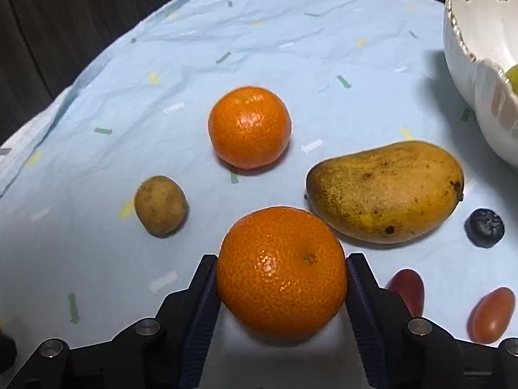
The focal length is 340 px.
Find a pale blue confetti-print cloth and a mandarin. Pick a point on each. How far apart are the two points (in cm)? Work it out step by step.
Pale blue confetti-print cloth: pixel (47, 247), depth ~ 14.9 cm
Mandarin: pixel (282, 277), depth ~ 9.7 cm
Offset in the image plane ~ 12.9 cm
Depth offset = 14.9 - 9.7 = 5.2 cm
Total distance = sqrt(offset in the image plane**2 + depth offset**2) = sqrt(12.9**2 + 5.2**2) = 13.9 cm
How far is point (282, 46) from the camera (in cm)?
26.8
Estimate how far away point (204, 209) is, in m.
0.17
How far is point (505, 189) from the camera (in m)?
0.17
